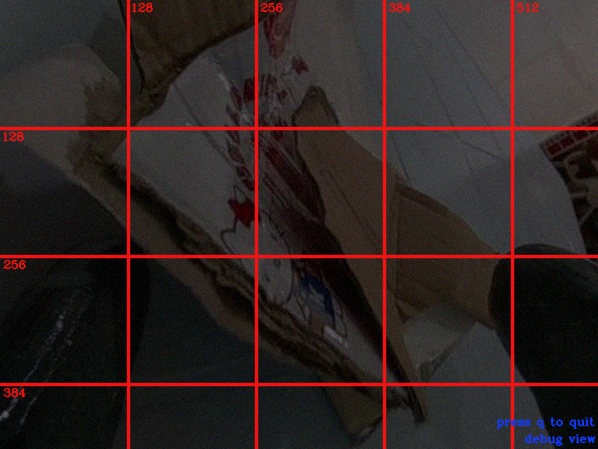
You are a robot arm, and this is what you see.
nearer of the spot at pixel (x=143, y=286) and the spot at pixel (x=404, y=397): the spot at pixel (x=143, y=286)
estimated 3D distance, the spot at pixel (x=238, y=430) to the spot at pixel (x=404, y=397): 4 cm
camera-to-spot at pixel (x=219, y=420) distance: 10 cm
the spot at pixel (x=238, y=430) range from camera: 10 cm
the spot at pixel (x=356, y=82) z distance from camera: 25 cm
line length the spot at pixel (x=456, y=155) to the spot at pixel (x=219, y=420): 27 cm
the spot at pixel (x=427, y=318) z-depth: 18 cm
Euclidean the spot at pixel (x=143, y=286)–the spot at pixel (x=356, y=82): 19 cm
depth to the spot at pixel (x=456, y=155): 34 cm
